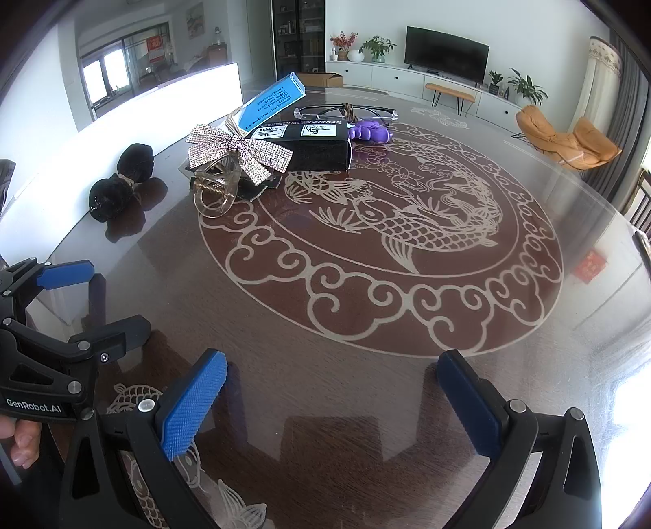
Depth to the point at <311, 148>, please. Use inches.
9.6 in

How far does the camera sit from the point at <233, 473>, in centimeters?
10.2 cm

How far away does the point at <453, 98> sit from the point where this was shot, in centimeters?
220.8 cm

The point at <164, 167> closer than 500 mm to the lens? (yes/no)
Yes

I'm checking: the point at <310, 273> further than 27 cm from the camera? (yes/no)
No

